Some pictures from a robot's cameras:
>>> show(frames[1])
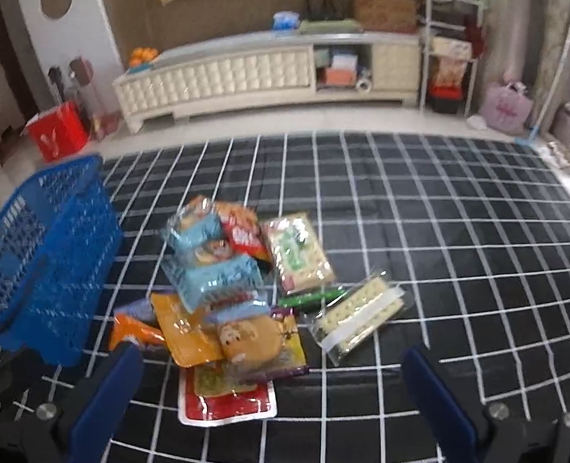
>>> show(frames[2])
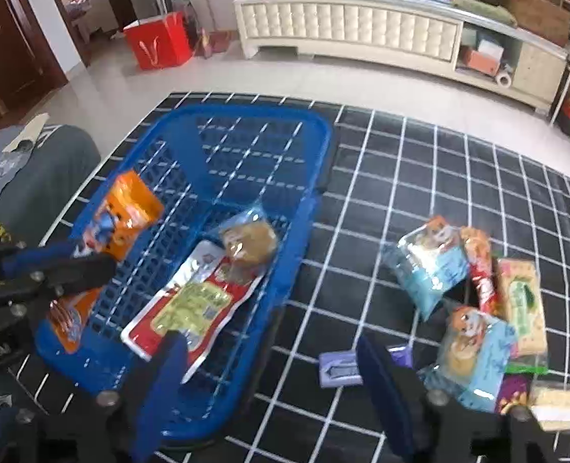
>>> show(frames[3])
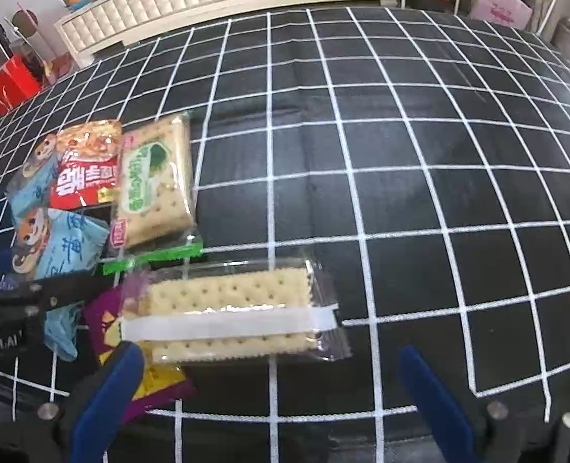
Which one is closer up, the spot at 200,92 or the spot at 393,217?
That would be the spot at 393,217.
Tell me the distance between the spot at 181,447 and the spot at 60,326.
The distance is about 0.092 meters.
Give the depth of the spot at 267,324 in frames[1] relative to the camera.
0.252 meters or so.
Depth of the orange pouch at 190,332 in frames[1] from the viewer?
0.246 meters from the camera.
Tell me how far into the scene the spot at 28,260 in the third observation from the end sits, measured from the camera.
The spot at 28,260 in the third observation from the end sits about 0.332 meters away.
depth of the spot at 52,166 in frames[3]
I'd estimate 0.189 meters.
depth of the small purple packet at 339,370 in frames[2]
The depth is 0.222 meters.
